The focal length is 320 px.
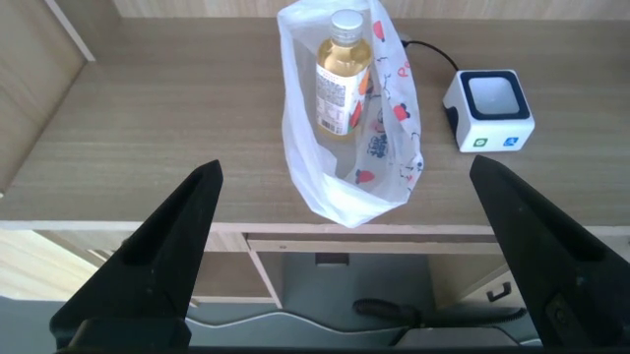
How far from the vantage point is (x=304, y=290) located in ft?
3.512

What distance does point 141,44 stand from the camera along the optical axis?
631mm

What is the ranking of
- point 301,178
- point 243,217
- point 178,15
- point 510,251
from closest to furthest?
1. point 510,251
2. point 301,178
3. point 243,217
4. point 178,15

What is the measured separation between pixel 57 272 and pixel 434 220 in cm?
81.5

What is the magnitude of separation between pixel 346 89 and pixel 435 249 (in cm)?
31.9

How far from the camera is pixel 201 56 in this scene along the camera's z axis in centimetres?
61.2

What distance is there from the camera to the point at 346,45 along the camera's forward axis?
1.226ft

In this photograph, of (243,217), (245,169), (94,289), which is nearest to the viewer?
(94,289)

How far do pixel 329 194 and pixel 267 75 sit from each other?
1.077ft

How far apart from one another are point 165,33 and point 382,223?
0.577 m

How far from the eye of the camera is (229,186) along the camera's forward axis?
45.2cm

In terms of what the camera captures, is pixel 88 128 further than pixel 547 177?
Yes

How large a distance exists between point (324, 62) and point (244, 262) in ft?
2.489

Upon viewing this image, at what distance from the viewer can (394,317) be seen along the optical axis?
1015 mm

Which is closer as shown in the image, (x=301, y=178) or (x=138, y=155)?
(x=301, y=178)

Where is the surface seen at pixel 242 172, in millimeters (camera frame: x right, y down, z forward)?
(-104, -16, 465)

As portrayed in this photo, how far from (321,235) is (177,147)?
0.257 m

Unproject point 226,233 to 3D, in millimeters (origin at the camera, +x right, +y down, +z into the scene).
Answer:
(-135, 76, 494)

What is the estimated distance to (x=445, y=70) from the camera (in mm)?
595

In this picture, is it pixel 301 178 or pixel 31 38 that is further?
pixel 31 38

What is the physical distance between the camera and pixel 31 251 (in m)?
0.609

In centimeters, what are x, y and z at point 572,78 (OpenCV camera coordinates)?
(47.3, -19.5, 59.0)

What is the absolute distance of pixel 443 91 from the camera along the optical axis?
56.2 cm
